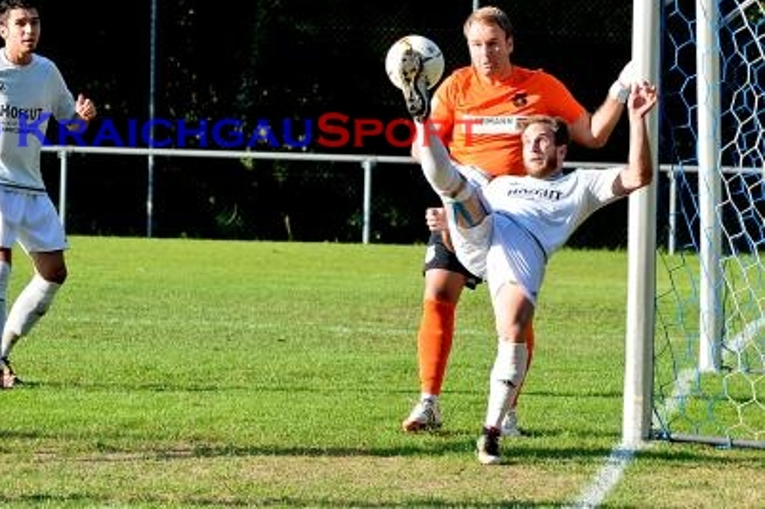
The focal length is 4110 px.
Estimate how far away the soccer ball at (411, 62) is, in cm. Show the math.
Edge pixels: (384, 62), (445, 62)
True span ≈ 22.2 cm
Span in pixels = 445 − 384 = 61 px
Depth = focal length × true span / span in pixels = 4110 × 22.2 / 61 = 1495.8 cm
